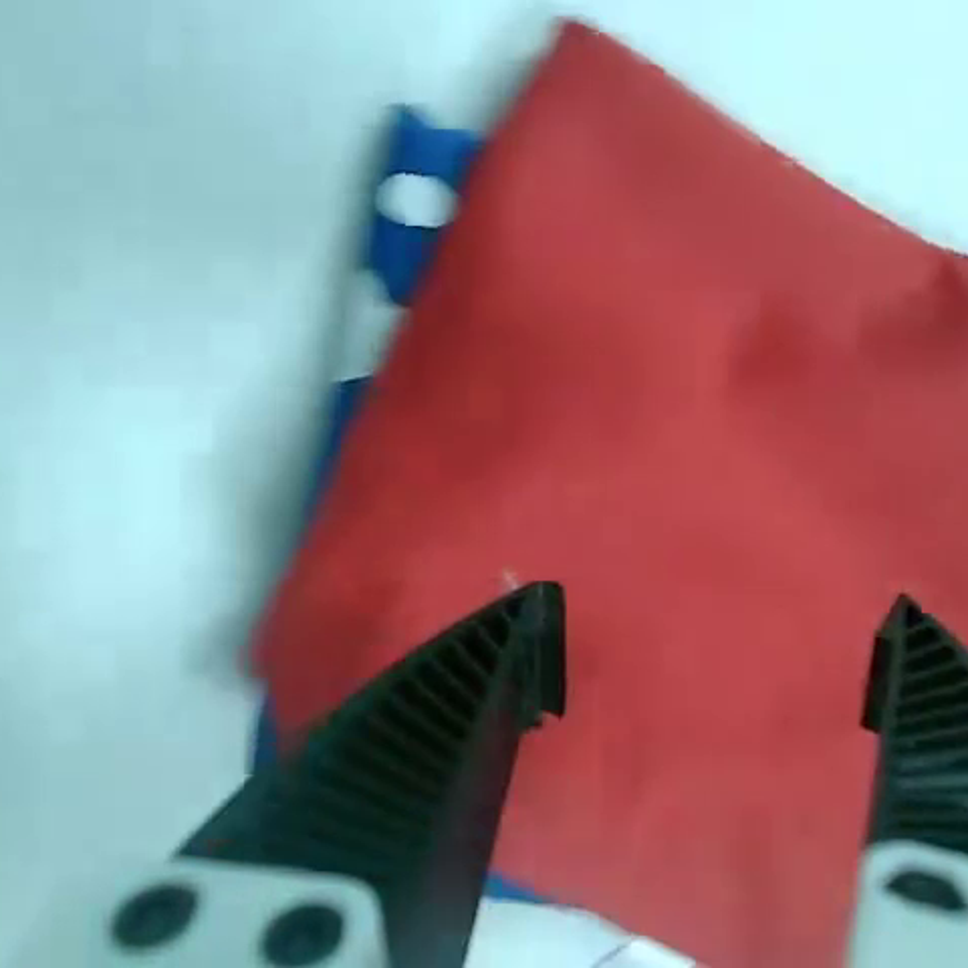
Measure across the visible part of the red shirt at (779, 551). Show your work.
Actual size ≈ 16.4 cm
Edges: (571, 902), (955, 255)
Size in the image = sqrt((955 - 571)^2 + (902 - 255)^2) = 752 px
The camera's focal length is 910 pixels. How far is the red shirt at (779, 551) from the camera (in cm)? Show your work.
Depth = focal length * actual size / size in the image = 910 * 16.4 / 752 = 19.8 cm
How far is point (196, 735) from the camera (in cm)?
20.1
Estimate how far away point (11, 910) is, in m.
0.203
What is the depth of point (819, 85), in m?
0.194
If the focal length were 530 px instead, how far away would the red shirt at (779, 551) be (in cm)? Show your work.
Depth = focal length * actual size / size in the image = 530 * 16.4 / 752 = 11.6 cm
